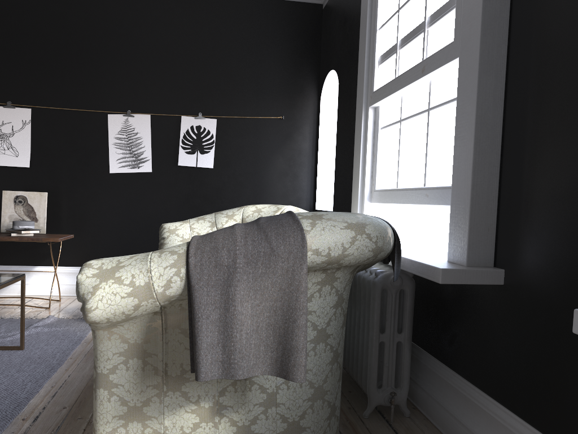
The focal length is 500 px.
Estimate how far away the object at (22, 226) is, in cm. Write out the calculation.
Endpoints: (5, 229), (34, 227)
Real size ≈ 29.1 cm
Size in pixels = √((34 - 5)² + (229 - 227)²) = 29 px
Depth = focal length · real size / size in pixels = 500 · 29.1 / 29 = 501.7 cm
